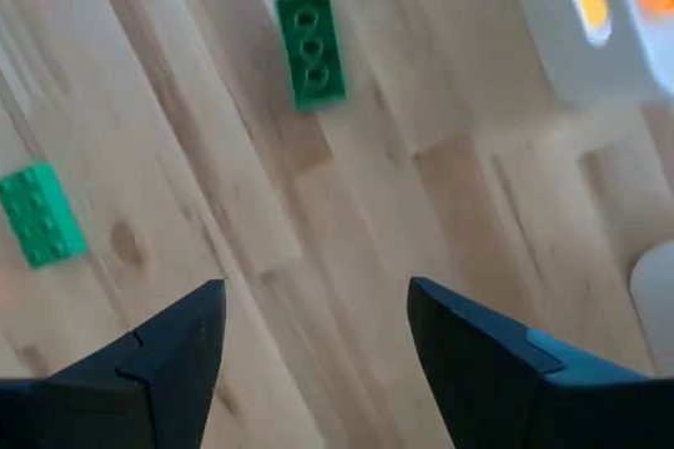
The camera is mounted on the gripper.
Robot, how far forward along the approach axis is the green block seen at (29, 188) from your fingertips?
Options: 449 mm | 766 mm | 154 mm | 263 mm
154 mm

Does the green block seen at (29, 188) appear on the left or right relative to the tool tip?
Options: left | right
left

